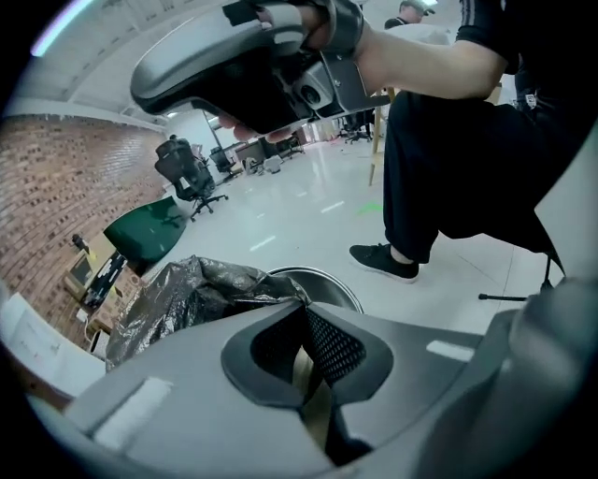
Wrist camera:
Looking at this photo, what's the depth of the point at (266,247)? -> Roughly 85.0cm from the viewpoint.
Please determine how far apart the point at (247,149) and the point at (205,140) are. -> Around 187.6cm, point to point.
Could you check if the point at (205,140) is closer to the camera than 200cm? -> No.
